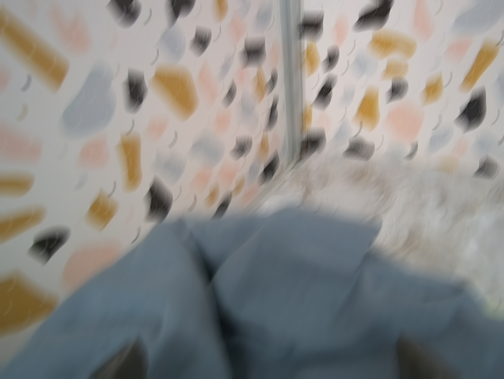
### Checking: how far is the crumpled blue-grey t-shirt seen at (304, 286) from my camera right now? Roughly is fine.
147 mm.

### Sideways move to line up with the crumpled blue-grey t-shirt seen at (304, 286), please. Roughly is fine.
21 mm right.

